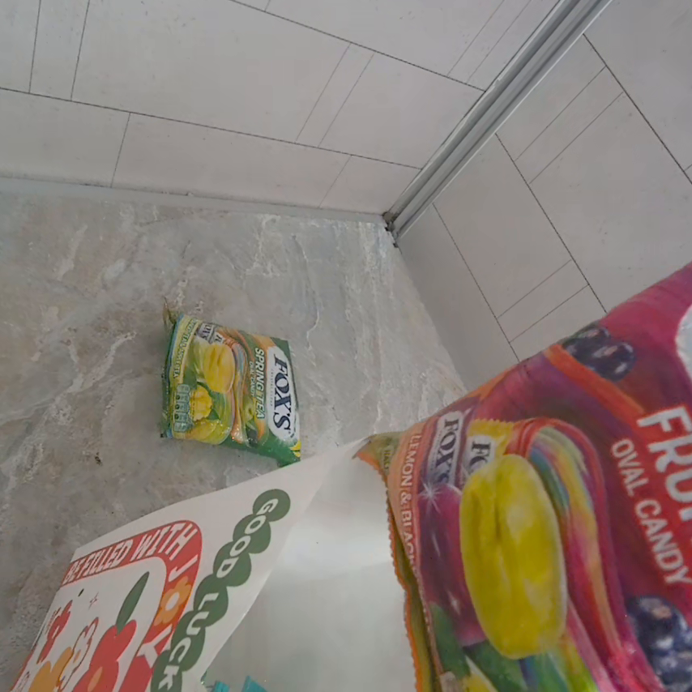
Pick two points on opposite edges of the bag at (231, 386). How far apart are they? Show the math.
Real size ≈ 11.4 cm
Edge pixels: (218, 443), (244, 332)
Size in pixels = √((244 - 218)² + (443 - 332)²) = 114 px
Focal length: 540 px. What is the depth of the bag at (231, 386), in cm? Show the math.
Distance from the camera = focal length · real size / size in pixels = 540 · 11.4 / 114 = 54.0 cm
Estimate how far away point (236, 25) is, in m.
0.512
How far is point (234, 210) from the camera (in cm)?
66.9
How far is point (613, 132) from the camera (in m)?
0.626
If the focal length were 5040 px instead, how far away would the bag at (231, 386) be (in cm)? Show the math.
Distance from the camera = focal length · real size / size in pixels = 5040 · 11.4 / 114 = 504.0 cm
